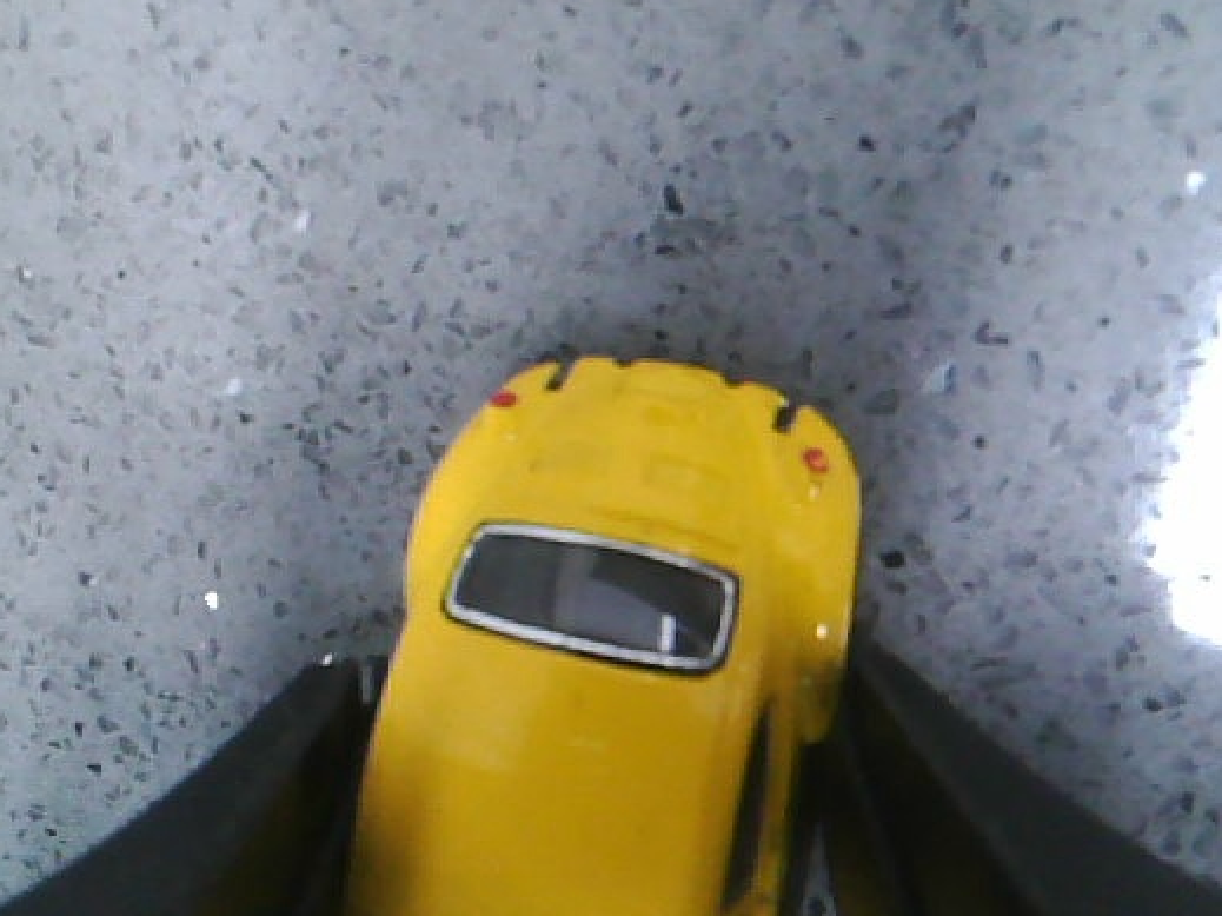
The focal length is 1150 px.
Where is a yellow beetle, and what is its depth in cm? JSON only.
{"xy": [636, 530], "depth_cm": 10.3}
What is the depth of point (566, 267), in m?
0.134
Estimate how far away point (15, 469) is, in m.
0.160
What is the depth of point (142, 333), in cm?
15.2
